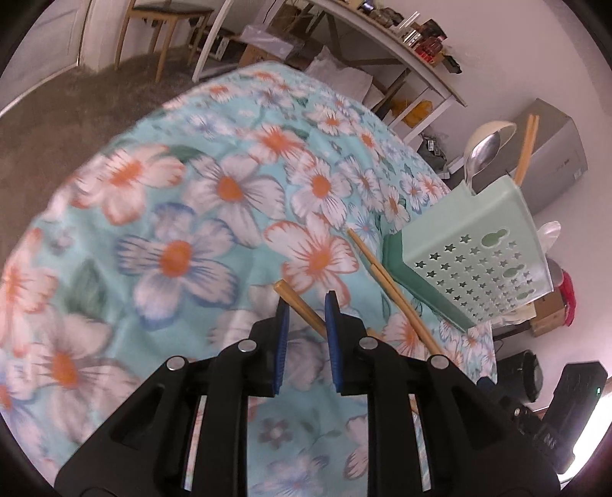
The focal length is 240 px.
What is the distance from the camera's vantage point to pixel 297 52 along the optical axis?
3.314 ft

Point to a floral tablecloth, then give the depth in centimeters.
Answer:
(183,214), 11.5 centimeters

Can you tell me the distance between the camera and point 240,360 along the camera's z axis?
70 millimetres

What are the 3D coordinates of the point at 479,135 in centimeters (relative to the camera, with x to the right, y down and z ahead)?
(13.2, -8.2, 13.0)

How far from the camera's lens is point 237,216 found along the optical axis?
13.3 cm

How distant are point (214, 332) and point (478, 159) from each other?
8.57 inches

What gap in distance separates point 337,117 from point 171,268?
25.9 centimetres

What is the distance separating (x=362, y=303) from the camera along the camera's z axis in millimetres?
161

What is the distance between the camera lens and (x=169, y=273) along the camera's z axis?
10.0 cm

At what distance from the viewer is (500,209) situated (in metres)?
0.127

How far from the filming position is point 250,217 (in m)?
0.138

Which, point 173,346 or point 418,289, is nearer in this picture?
point 173,346

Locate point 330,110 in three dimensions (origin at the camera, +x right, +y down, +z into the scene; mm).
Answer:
(30, -171, 267)

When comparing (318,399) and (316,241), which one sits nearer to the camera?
(318,399)

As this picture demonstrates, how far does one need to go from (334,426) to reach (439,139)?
2.340m

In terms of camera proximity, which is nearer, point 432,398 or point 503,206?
point 432,398

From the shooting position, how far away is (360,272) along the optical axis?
0.562 feet

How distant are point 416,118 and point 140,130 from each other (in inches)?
75.90
